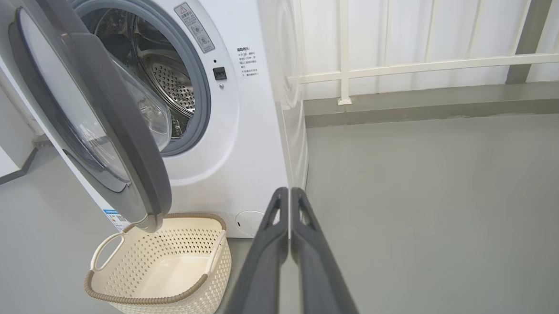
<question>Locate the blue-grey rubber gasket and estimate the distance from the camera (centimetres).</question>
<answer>(205, 103), 45 cm</answer>
